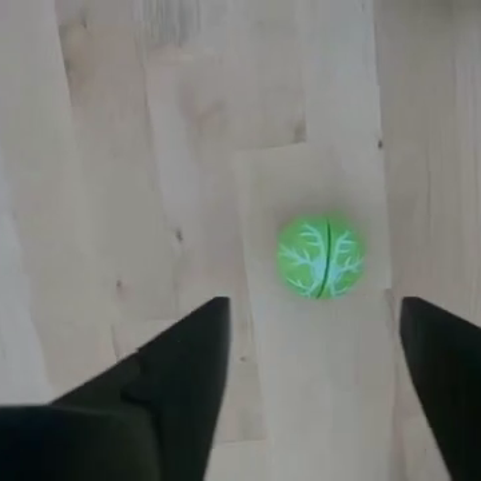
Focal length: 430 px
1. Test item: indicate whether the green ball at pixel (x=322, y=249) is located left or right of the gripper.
Right.
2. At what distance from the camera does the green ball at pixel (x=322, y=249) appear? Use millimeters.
236 mm.
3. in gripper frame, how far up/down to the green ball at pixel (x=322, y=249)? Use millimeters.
27 mm down.
